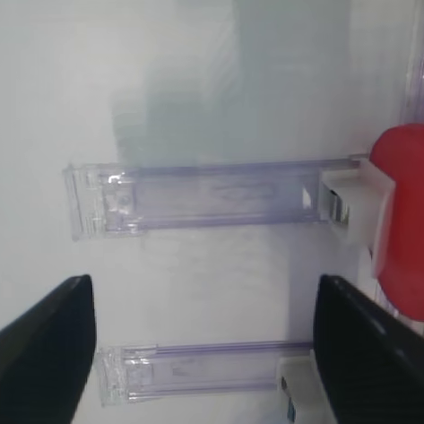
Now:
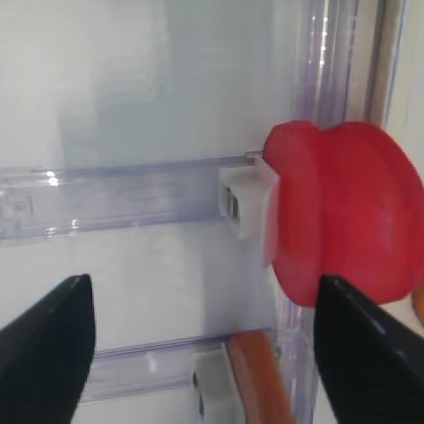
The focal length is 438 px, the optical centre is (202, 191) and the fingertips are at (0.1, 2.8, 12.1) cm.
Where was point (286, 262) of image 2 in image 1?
[396, 273]
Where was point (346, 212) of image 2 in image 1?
out of view
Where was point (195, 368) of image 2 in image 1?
[283, 373]
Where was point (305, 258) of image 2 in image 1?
out of view
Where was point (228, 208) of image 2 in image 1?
[330, 212]
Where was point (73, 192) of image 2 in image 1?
[172, 189]
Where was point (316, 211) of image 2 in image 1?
out of view
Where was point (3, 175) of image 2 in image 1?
[110, 170]
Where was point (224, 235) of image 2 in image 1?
[318, 238]
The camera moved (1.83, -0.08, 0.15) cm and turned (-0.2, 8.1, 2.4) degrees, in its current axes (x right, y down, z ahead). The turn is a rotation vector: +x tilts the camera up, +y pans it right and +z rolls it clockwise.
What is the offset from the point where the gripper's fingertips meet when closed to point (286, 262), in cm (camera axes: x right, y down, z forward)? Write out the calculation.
Match in image 1: (396, 273)
Lens distortion: small
With the camera's turn undone = (396, 273) rotated by (0.2, -8.1, -2.4) degrees = (329, 261)
Disparity in x = 329 - 286 = 43 px
Pixels from centre = 329 - 202 = 127 px
Depth = (focal length * move right - pixels from centre * move ahead) / disparity = (438 * 1.83 - 127 * 0.15) / 43 = (801.54 - 19.05) / 43 = 782.49 / 43 = 18.2 cm
Right of the camera = (x - centre x) * depth / focal length = (286 - 202) * 18.2 / 438 = 3.5 cm
Down from the camera = (y - centre y) * depth / focal length = (262 - 191) * 18.2 / 438 = 3.0 cm
Offset = (right, down, depth) - fingertips = (3.5, 3.0, 18.2) - (0.1, 2.8, 12.1) = (3.4, 0.2, 6.1) cm
If I closed now, would that point be between the fingertips? no
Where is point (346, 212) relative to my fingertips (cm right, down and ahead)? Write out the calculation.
Match in image 1: out of view, so can't triangulate
Depth by eye: about 16.2 cm
Right of the camera = (x - centre x) * depth / focal length = (346 - 202) * 16.2 / 438 = 5.3 cm
Down from the camera = (y - centre y) * depth / focal length = (212 - 191) * 16.2 / 438 = 0.8 cm
Offset = (right, down, depth) - fingertips = (5.3, 0.8, 16.2) - (0.1, 2.8, 12.1) = (5.2, -2.0, 4.1) cm
If I closed now, would that point be between the fingertips? no
